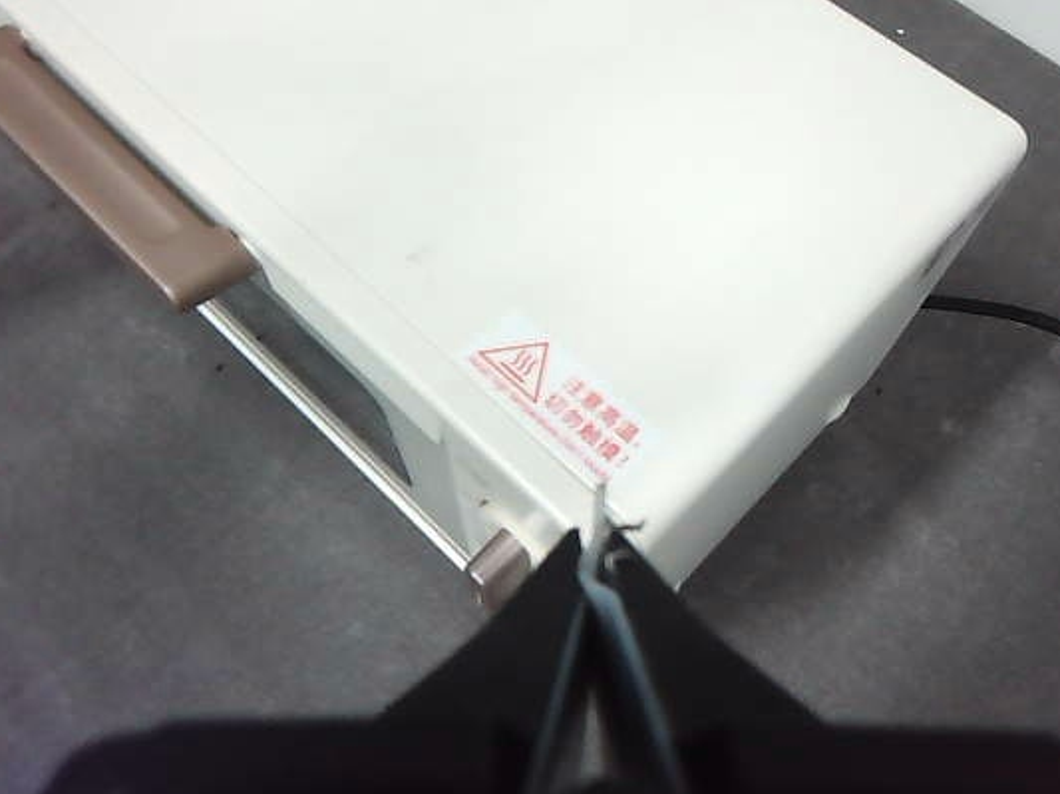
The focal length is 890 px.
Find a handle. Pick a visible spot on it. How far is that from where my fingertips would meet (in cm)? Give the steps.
Where the fingertips would meet: at (595, 550), depth: about 13.4 cm
Handle: at (193, 259), depth: about 26.0 cm
Forward = object depth - fingertip depth = 26.0 - 13.4 = 12.6 cm
Right of the fingertips: about -11.6 cm
Down from the fingertips: about -6.0 cm
Distance = sqrt(forward^2 + right^2 + down^2) = sqrt(12.6^2 + (-11.6)^2 + (-6.0)^2) = 18.1 cm
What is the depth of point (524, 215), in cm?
25.7
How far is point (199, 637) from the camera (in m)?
0.39
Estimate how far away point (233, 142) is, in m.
0.26
